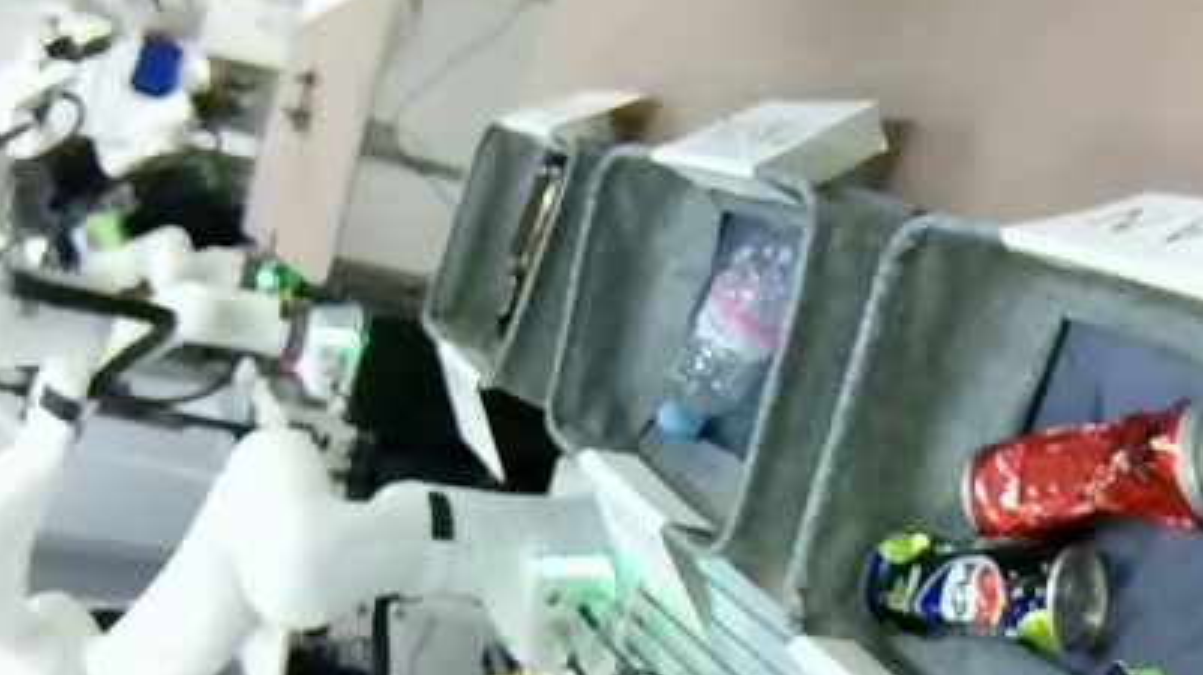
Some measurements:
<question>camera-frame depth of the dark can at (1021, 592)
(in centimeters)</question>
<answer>48.5</answer>
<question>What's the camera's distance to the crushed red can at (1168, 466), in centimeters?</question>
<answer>43.4</answer>
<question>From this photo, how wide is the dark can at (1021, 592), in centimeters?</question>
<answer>4.3</answer>
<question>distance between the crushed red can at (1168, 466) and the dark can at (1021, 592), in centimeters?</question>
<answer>9.2</answer>
